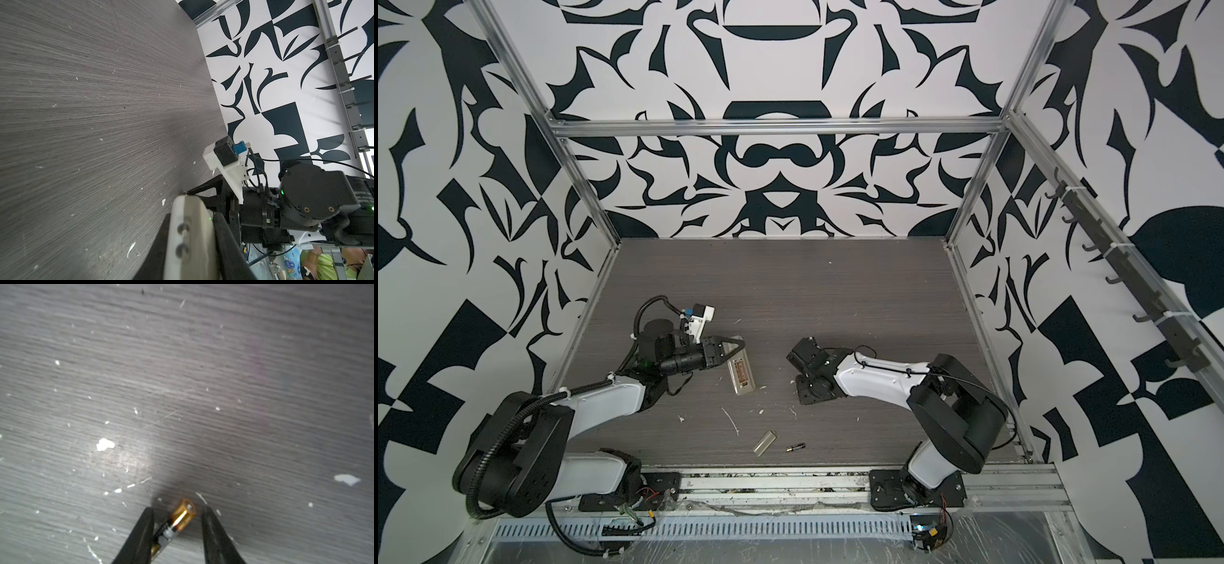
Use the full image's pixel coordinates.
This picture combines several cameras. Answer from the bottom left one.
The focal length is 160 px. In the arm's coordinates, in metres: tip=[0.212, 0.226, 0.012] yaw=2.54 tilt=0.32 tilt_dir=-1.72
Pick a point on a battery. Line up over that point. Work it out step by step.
Battery: pixel (175, 526)
Where the gripper would land: (176, 515)
Gap right in the picture ≈ 0.000 m
Gap up in the picture ≈ -0.002 m
Picture right, in the arm's axes = (cos(yaw), sin(yaw)) = (cos(2.54), sin(2.54)) = (-0.824, 0.566)
Picture up, in the arm's axes = (-sin(yaw), cos(yaw)) = (-0.566, -0.824)
Move = gap right × picture right + gap up × picture up = 0.000 × (-0.824, 0.566) + (-0.002) × (-0.566, -0.824) = (0.001, 0.002) m
Goal = tip + move = (0.212, 0.226) + (0.001, 0.002) = (0.213, 0.228) m
Length of the move = √(0.001² + 0.002²) = 0.002 m
Lined up to begin with (within 0.02 m)? 0.002 < 0.02, so yes
